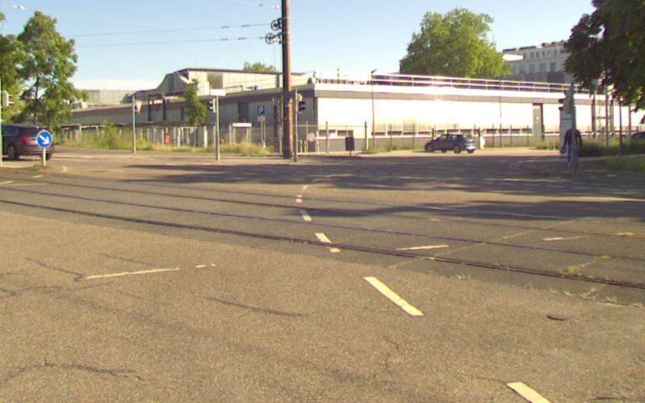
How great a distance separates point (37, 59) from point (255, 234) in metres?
47.8

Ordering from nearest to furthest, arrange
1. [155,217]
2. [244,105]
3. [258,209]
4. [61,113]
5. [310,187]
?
[155,217]
[258,209]
[310,187]
[61,113]
[244,105]

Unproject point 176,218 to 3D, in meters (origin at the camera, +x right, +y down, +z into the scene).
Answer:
(-2.57, 0.28, 12.80)

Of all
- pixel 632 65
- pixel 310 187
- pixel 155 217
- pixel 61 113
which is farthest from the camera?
pixel 61 113

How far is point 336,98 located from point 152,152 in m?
21.3

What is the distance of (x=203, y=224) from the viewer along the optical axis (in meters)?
11.8

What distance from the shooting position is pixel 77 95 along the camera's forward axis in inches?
2236

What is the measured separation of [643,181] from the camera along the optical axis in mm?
24605

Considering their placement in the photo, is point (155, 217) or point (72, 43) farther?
point (72, 43)

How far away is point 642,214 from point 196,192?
395 inches

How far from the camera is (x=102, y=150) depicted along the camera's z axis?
156 feet

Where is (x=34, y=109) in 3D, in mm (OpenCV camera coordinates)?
(-22347, -6900, 55413)

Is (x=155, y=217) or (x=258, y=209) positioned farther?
(x=258, y=209)

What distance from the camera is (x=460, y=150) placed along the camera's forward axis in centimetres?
5377

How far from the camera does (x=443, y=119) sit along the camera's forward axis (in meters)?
71.6

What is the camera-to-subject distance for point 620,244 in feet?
31.4

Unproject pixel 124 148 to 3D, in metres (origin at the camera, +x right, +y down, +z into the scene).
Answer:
(-12.72, -3.35, 46.58)

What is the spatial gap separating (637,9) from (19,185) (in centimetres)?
2260

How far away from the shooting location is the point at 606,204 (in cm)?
1541

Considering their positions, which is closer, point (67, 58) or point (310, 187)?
point (310, 187)

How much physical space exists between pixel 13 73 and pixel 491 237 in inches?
2135

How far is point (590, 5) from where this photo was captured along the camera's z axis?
32494 millimetres

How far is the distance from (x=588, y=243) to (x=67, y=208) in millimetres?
9768
